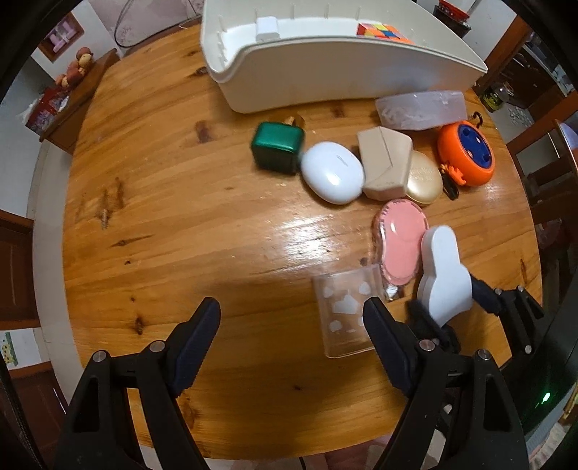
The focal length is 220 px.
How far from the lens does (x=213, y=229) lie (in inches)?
6.85

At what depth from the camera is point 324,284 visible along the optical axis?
0.519 ft

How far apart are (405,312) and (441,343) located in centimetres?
4.3

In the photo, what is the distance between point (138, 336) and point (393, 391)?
0.24 m

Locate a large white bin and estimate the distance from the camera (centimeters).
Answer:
(343, 68), 14.1 centimeters

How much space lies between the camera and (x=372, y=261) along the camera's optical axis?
6.69 inches

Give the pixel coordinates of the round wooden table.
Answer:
[180, 216]

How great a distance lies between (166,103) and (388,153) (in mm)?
247

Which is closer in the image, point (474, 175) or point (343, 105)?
point (474, 175)

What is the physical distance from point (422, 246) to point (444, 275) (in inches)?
1.13

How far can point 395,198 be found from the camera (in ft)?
0.53

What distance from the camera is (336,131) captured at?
187 millimetres

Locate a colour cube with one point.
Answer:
[382, 30]

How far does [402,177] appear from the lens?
140mm

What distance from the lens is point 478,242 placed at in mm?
171

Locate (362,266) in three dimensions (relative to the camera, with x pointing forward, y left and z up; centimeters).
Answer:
(16.9, -5.7, -1.9)

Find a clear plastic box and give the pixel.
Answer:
[343, 310]

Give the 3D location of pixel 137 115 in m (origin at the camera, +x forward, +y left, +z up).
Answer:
(0.196, 0.191, 0.159)

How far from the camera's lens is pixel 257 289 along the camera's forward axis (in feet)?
0.55

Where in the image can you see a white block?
(266,26)

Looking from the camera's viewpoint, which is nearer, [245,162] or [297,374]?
[297,374]

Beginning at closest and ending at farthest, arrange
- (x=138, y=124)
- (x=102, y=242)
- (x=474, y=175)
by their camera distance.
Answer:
(x=474, y=175) < (x=102, y=242) < (x=138, y=124)
